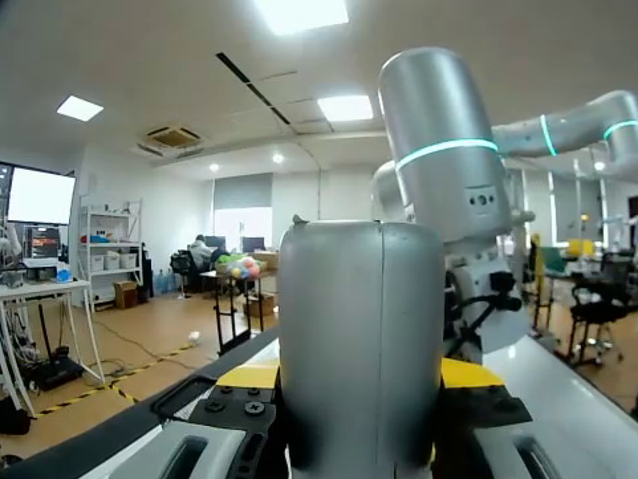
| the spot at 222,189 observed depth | 18.3ft |
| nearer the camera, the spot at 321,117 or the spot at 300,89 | the spot at 300,89 |
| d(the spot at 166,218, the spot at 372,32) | 15.6ft |
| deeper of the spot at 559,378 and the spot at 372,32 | the spot at 372,32 |
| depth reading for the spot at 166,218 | 16.1ft |
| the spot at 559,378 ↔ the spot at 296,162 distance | 16.6ft |
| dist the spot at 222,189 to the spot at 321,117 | 9.8ft |
